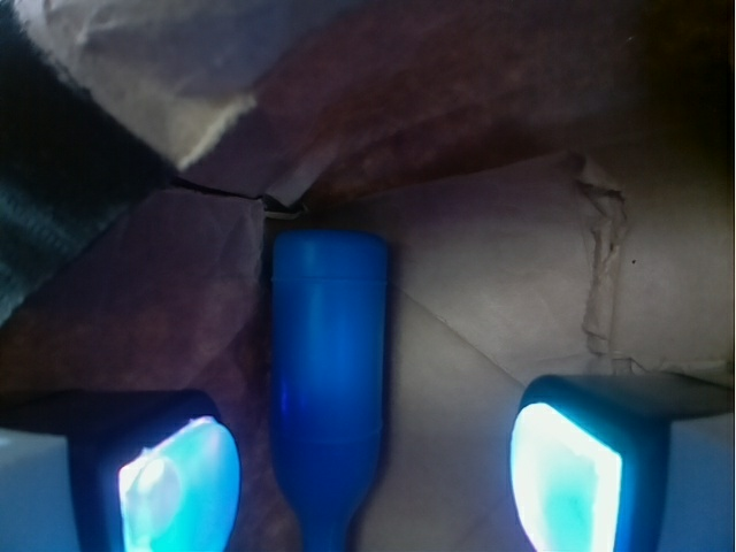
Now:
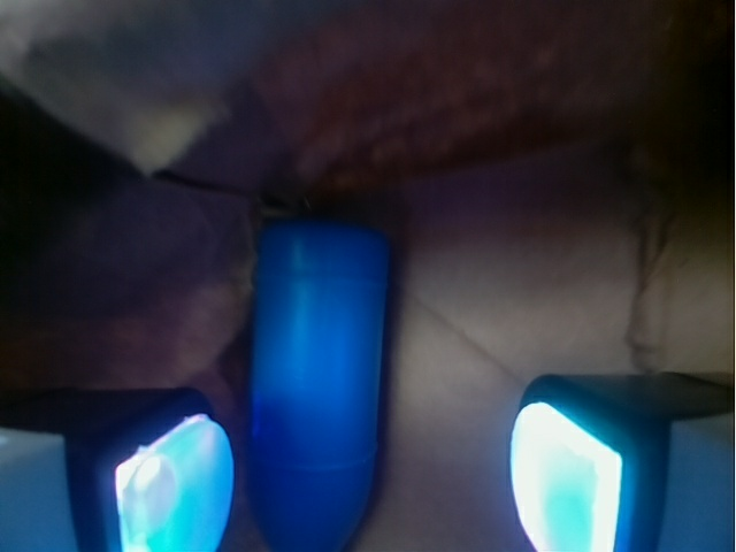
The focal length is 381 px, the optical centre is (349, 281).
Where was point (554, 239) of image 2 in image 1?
[522, 242]
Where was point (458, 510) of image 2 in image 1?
[443, 473]
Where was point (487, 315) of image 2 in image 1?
[465, 308]
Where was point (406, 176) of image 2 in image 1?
[396, 187]
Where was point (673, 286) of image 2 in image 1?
[623, 282]
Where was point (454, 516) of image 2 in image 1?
[441, 479]
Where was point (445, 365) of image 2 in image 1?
[431, 351]
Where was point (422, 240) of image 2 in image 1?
[410, 244]
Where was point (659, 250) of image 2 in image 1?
[611, 251]
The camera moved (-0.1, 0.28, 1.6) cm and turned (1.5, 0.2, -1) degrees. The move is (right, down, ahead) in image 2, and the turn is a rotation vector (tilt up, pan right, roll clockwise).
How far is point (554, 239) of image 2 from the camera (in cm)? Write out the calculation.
Same point in image 1: (522, 242)
Lens distortion: small
Corrected for the turn = (522, 242) rotated by (-1.5, -0.2, 1) degrees = (521, 255)
Parallax in x = 521 - 554 = -33 px
Pixels from centre = 521 - 349 = 172 px
Depth = (focal length * move right - pixels from centre * move ahead) / parallax = (381 * (-0.1) - 172 * 1.6) / (-33) = (-38.1 - 275.2) / (-33) = -313.3 / (-33) = 9.5 cm
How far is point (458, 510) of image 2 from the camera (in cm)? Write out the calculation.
Same point in image 1: (443, 473)
Lens distortion: too large to triangulate
Depth: about 9.2 cm
